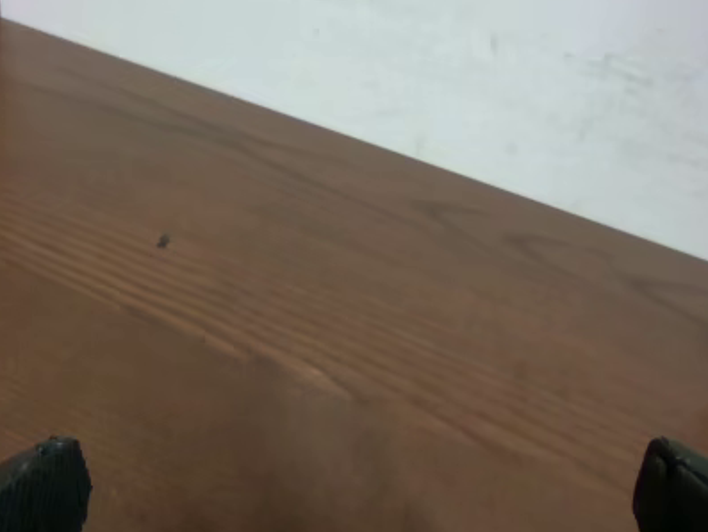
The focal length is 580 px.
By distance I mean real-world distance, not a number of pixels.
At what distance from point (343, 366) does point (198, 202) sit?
191 millimetres

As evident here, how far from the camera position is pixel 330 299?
39.2 cm

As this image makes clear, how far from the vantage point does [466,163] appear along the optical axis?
0.612 m

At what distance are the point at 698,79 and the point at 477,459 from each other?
0.415 metres

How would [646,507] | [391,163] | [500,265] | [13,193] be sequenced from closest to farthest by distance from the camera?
[646,507] < [13,193] < [500,265] < [391,163]

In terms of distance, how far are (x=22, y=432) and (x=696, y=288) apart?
0.549m

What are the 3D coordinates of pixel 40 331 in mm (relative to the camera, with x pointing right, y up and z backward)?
(-167, -35, -306)

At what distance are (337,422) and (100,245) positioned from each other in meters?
0.197

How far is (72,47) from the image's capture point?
0.646 m

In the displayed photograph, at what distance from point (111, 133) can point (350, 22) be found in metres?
0.253

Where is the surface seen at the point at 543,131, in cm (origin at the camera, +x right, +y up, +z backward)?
(18.7, 13.4, -57.4)

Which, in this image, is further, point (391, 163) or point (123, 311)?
point (391, 163)

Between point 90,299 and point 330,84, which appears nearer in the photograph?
point 90,299

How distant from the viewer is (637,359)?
0.422 meters

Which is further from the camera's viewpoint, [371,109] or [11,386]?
[371,109]

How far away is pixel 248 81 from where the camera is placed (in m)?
0.636

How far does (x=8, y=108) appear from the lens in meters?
0.497

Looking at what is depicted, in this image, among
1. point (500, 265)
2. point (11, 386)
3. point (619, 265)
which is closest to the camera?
point (11, 386)

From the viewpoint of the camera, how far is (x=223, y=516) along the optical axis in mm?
250

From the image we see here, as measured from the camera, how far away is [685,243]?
0.590 metres

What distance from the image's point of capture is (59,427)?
0.264 m

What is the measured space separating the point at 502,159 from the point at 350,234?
22.3 centimetres

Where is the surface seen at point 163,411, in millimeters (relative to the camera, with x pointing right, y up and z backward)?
(-94, -72, -285)
